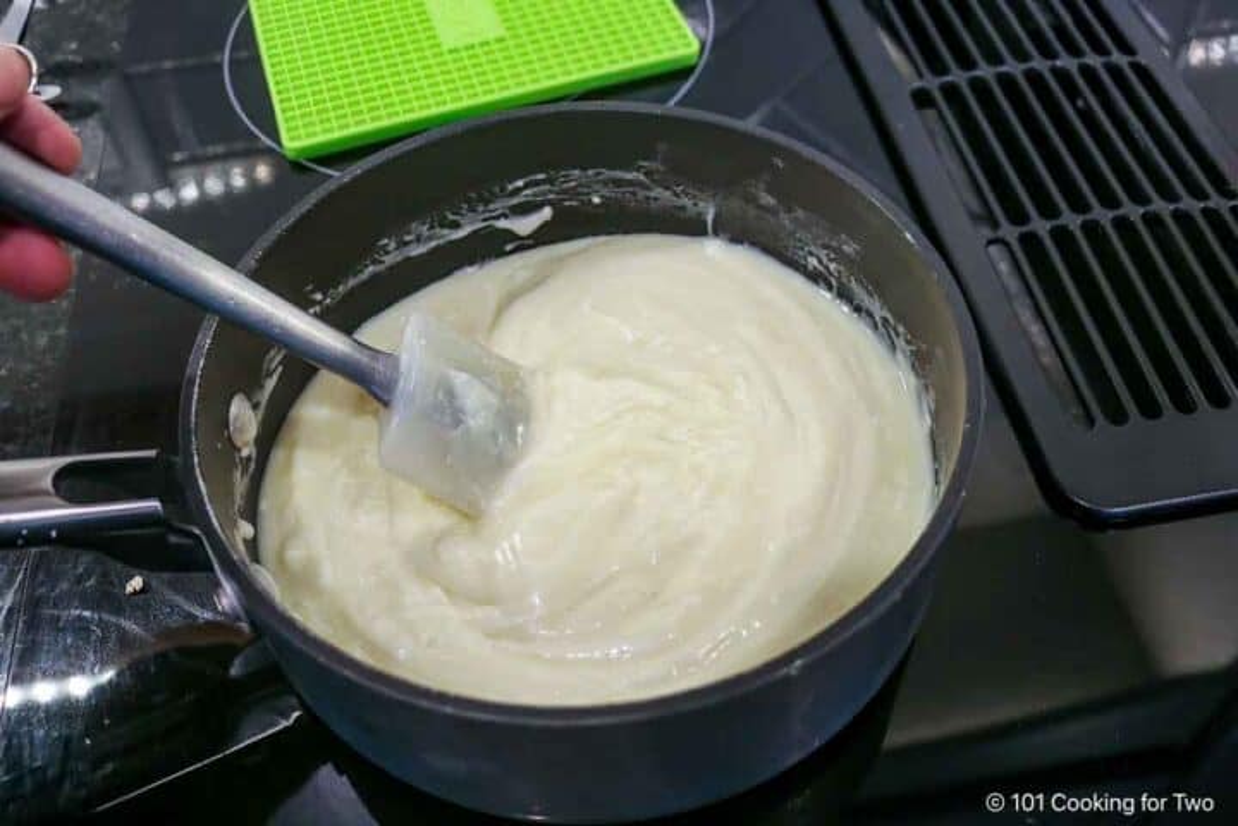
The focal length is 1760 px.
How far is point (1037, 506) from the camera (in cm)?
52.5
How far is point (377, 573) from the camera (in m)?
0.514
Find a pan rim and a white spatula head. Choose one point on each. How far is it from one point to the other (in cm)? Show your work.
Pan rim: pixel (626, 708), depth ≈ 40.4 cm
White spatula head: pixel (453, 415), depth ≈ 50.8 cm
Offset in the image plane ≈ 8.3 cm
Depth offset = 50.8 − 40.4 = 10.4 cm
Straight-line distance = √(offset in the image plane² + depth offset²) = √(8.3² + 10.4²) = 13.3 cm
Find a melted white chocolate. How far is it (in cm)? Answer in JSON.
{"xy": [614, 479], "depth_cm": 52.8}
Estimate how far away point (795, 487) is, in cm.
52.3
